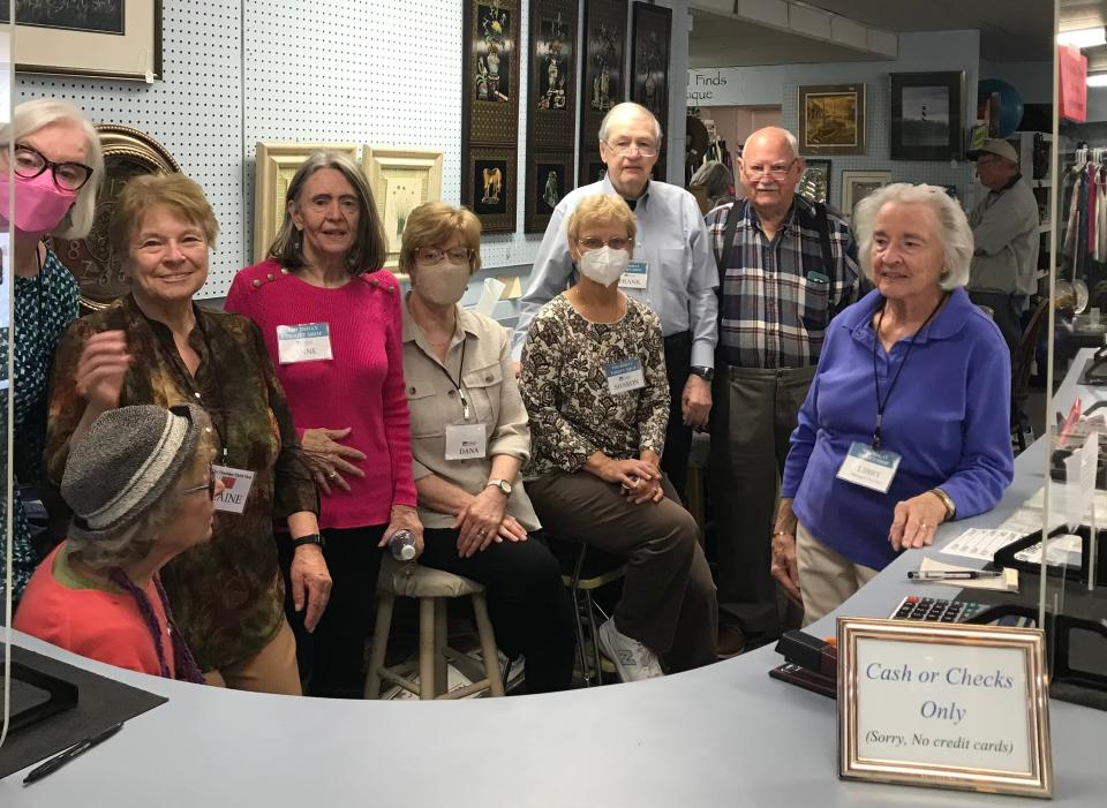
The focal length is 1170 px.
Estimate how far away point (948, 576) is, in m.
2.264
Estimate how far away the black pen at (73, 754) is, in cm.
153.7
